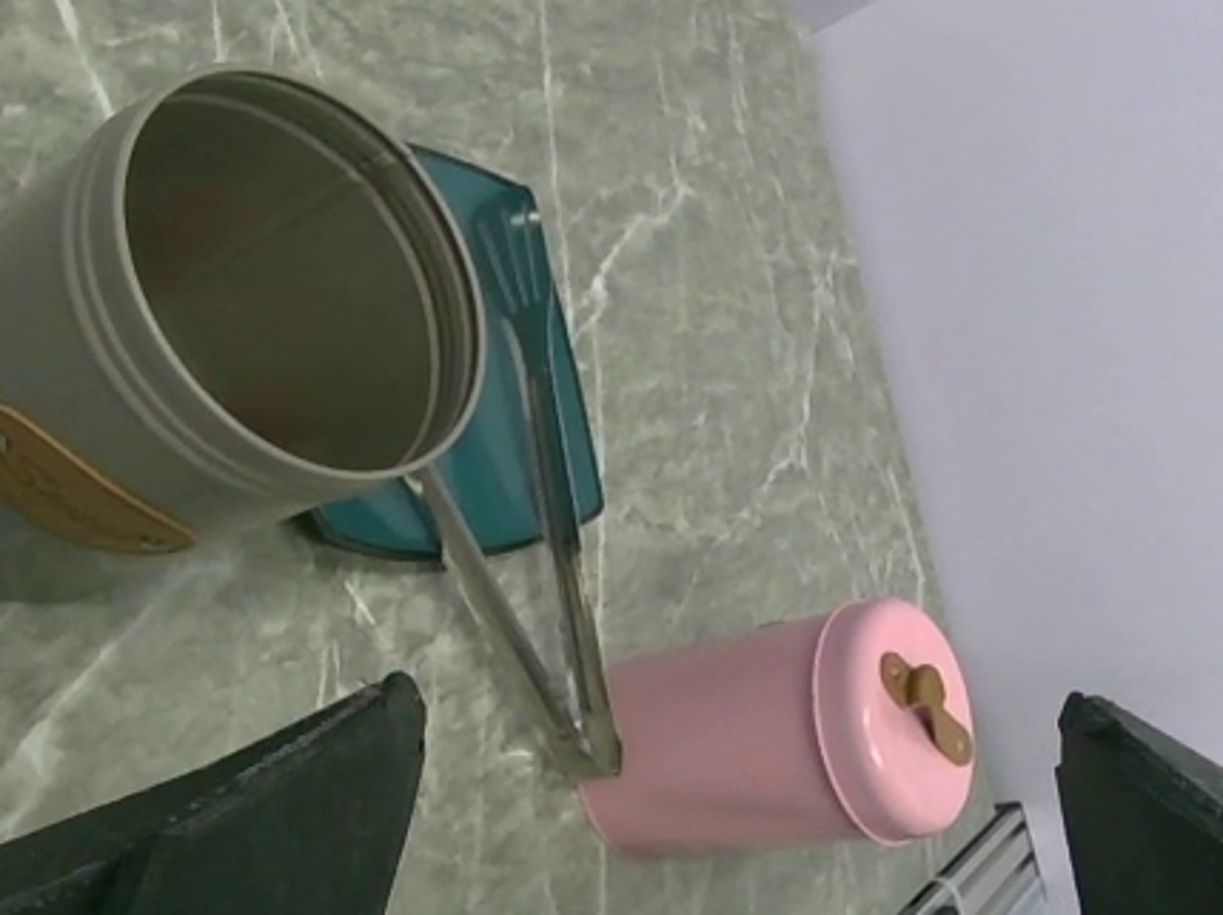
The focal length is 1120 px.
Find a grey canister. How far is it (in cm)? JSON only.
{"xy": [218, 329], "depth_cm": 37.0}
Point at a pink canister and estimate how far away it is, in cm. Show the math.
Position in the image: (825, 728)
Edge pixels: (771, 624), (781, 843)
Size in pixels = sqrt((781 - 771)**2 + (843 - 624)**2) = 219 px
Actual size ~ 9.7 cm
Distance = focal length * actual size / size in pixels = 1120 * 9.7 / 219 = 49.6 cm
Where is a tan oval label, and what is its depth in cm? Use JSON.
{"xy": [32, 471], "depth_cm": 27.0}
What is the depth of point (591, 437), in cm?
59.6
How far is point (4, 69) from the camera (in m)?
0.370
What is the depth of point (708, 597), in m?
0.657
